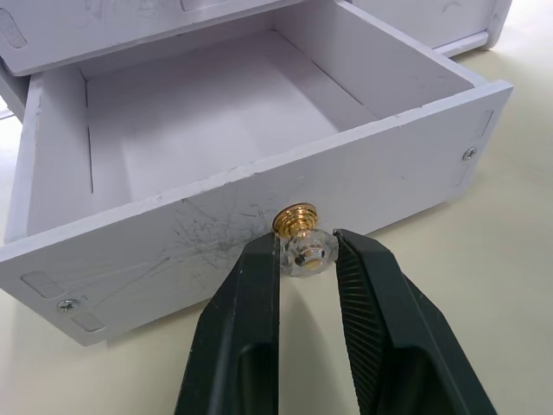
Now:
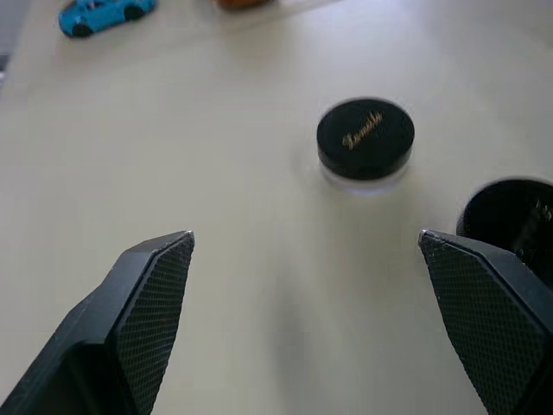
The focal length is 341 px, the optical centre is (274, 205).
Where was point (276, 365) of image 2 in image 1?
out of view
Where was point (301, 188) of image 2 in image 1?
out of view
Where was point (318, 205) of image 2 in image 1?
out of view
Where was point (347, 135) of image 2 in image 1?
out of view
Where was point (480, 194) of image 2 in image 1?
out of view
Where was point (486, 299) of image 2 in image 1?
on the gripper
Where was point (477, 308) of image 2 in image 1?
on the gripper
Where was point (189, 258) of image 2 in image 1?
on the gripper
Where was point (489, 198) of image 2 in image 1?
out of view
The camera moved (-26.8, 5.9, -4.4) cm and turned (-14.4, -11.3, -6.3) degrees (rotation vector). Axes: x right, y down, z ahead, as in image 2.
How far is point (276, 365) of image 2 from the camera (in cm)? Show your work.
Same point in image 1: out of view, so can't triangulate
Depth by eye: about 14.7 cm
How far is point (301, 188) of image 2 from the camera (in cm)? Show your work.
Same point in image 1: out of view, so can't triangulate
Depth by eye: about 20.4 cm
